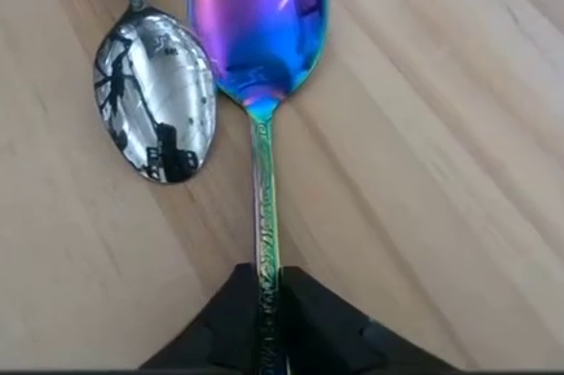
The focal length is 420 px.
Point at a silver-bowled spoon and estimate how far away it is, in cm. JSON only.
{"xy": [153, 71], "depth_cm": 10.4}
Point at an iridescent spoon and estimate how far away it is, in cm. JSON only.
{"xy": [256, 13], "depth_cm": 11.2}
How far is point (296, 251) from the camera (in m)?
0.100
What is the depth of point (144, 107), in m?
0.103
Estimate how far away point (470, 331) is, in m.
0.095
